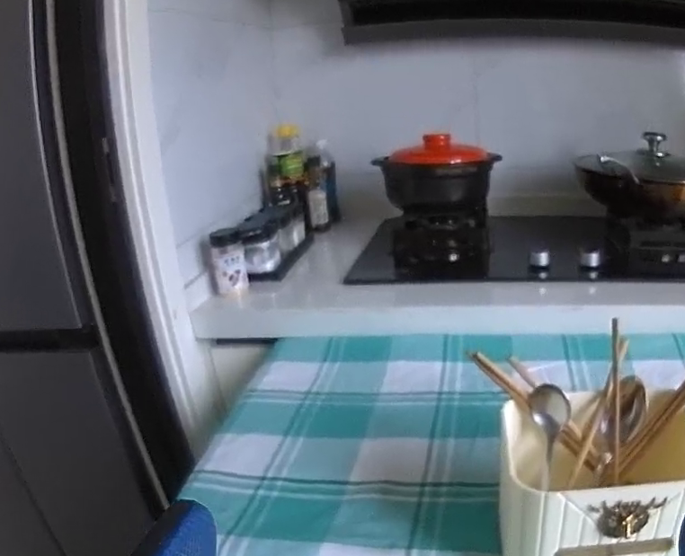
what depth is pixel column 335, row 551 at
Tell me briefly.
Pixel column 335, row 551 sits 18.2 inches from the camera.

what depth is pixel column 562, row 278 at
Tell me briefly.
Pixel column 562, row 278 sits 34.2 inches from the camera.

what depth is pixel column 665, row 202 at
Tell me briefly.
Pixel column 665, row 202 sits 33.7 inches from the camera.

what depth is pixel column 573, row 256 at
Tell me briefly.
Pixel column 573, row 256 sits 38.1 inches from the camera.

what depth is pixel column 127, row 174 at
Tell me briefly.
Pixel column 127, row 174 sits 31.2 inches from the camera.

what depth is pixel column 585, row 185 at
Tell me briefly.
Pixel column 585, row 185 sits 39.1 inches from the camera.

